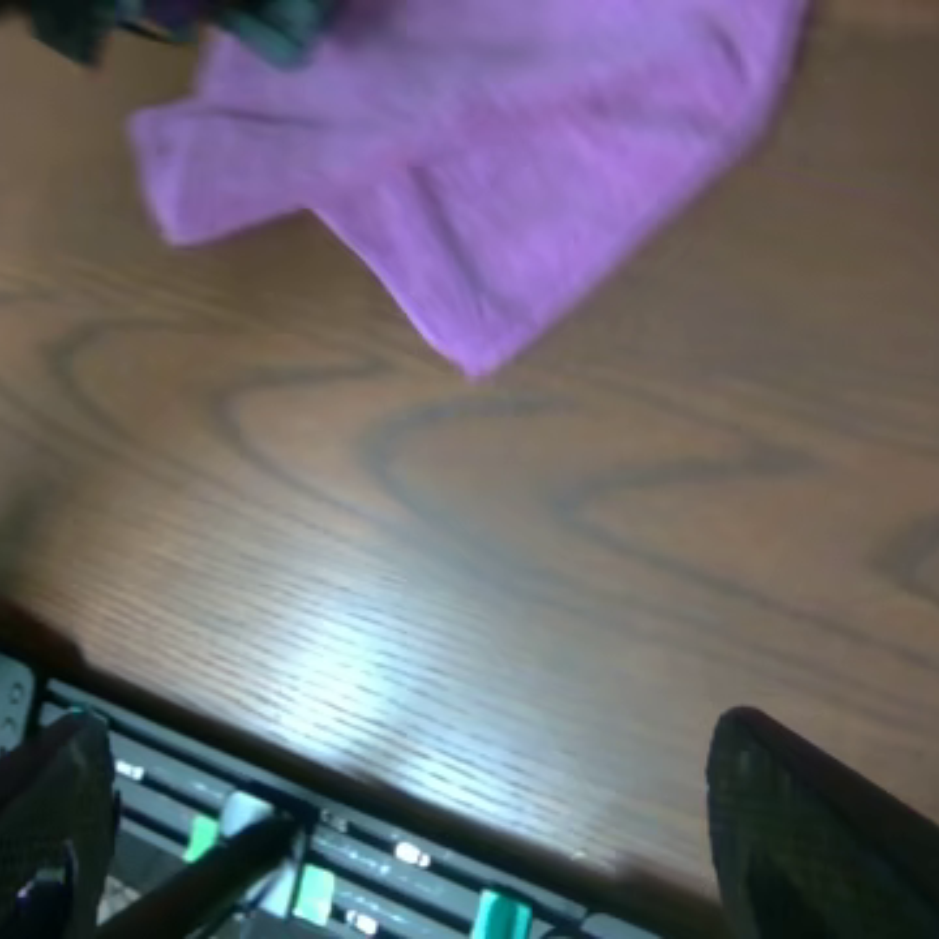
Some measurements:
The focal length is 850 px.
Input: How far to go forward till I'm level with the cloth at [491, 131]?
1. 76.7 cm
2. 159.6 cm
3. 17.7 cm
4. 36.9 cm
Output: 4
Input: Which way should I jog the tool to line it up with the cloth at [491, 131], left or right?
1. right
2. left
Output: 1
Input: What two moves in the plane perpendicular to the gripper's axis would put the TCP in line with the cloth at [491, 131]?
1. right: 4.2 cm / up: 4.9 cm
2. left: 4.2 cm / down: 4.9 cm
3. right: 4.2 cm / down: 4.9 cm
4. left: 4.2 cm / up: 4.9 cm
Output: 1
